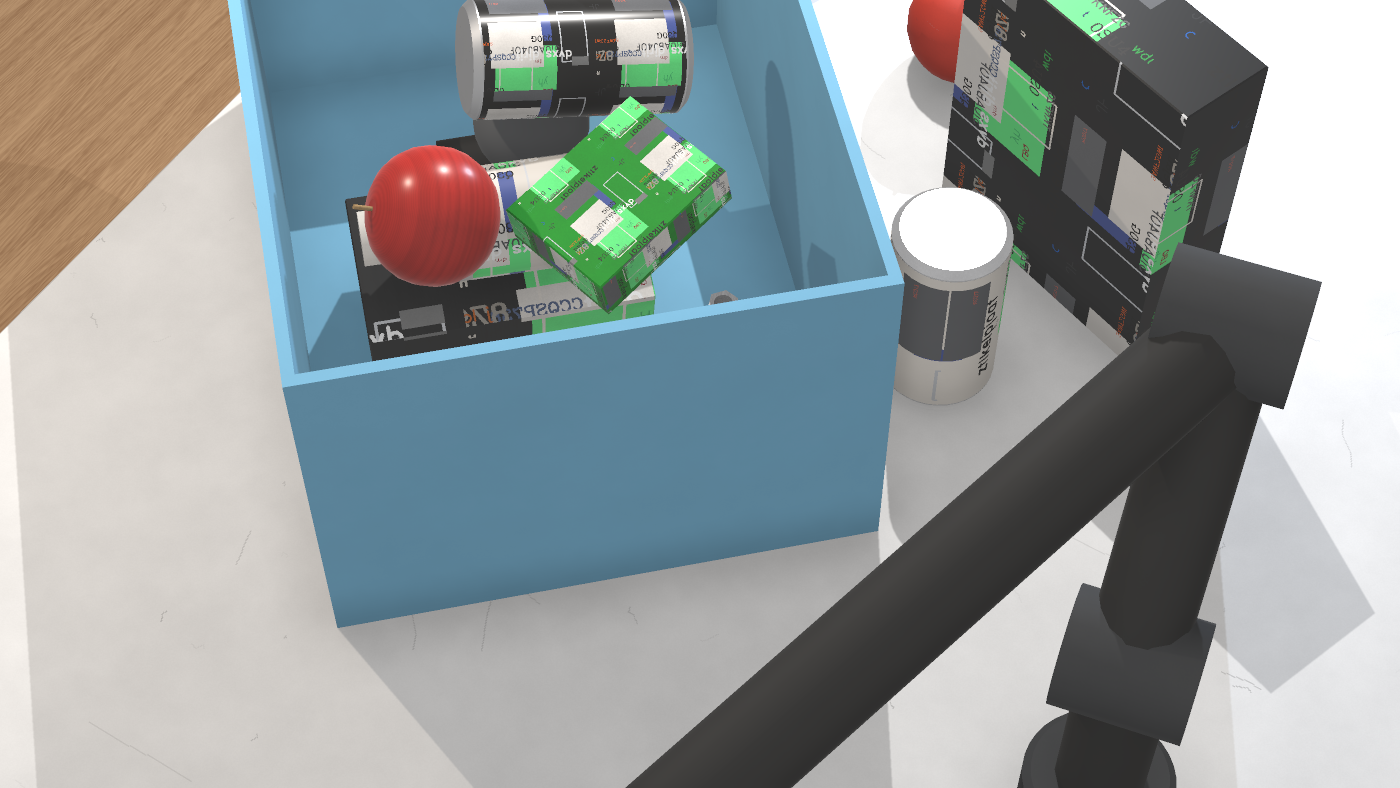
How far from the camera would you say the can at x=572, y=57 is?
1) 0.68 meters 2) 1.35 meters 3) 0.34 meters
2
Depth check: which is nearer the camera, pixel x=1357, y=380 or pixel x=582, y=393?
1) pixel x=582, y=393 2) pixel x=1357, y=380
1
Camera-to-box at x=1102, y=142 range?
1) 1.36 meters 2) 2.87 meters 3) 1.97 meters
1
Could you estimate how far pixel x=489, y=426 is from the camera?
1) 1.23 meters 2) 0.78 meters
1
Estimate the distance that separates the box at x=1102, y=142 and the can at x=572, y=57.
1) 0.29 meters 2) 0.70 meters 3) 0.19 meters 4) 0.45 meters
1
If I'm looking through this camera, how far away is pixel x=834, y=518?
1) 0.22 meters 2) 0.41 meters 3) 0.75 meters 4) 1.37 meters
4
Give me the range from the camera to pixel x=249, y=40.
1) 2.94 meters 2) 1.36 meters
2
